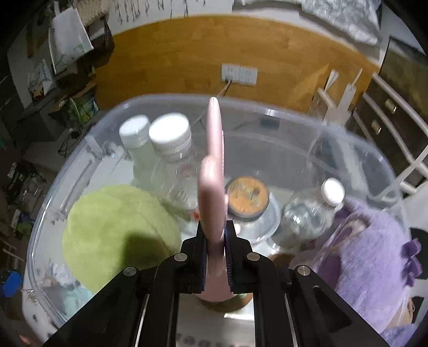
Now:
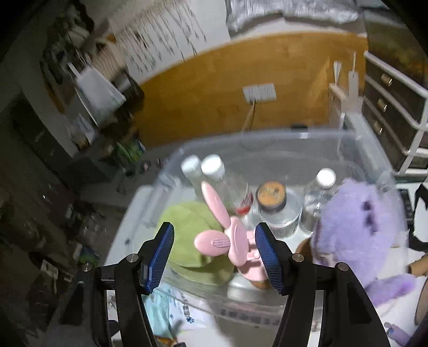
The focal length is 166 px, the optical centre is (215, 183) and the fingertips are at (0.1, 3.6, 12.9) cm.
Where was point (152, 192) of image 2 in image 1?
[72, 162]
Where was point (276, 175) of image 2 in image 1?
[247, 166]
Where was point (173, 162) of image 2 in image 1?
[111, 119]
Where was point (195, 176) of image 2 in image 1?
[137, 143]
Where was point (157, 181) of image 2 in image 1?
[83, 144]
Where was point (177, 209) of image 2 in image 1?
[100, 198]
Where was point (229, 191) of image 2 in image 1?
[186, 178]
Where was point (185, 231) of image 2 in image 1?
[110, 236]
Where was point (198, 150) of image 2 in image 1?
[150, 108]
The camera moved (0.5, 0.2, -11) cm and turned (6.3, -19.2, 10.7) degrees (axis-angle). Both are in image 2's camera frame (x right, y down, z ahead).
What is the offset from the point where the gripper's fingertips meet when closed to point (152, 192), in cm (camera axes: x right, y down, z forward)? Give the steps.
Same point in image 1: (72, 162)
Lens distortion: too large to triangulate
Estimated depth ≈ 28.2 cm
Right of the camera ≈ -11.4 cm
Down from the camera ≈ 1.6 cm
Offset = (right, down, depth) - fingertips = (-11.4, 1.6, 28.2) - (0.1, 3.6, 12.9) = (-11.5, -2.0, 15.3) cm
Between the fingers? no
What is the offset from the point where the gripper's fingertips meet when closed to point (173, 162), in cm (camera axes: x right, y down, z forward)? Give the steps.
Same point in image 1: (111, 119)
Lens distortion: too large to triangulate
Estimated depth ≈ 31.6 cm
Right of the camera ≈ -8.3 cm
Down from the camera ≈ -4.2 cm
Offset = (right, down, depth) - fingertips = (-8.3, -4.2, 31.6) - (0.1, 3.6, 12.9) = (-8.4, -7.8, 18.7) cm
Between the fingers? no
